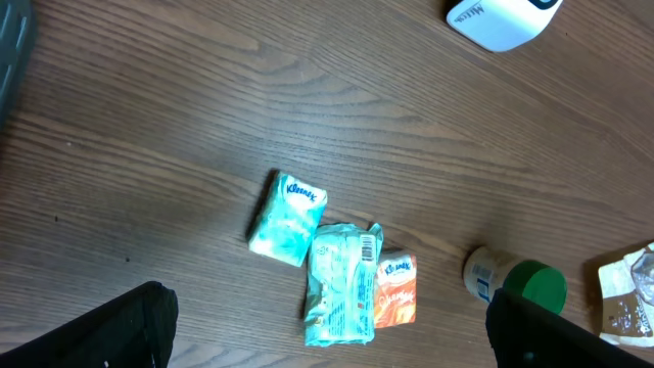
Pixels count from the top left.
How far do I shift left or right to line up with the green cap?
A) 20.3 cm left B) 20.3 cm right
Answer: B)
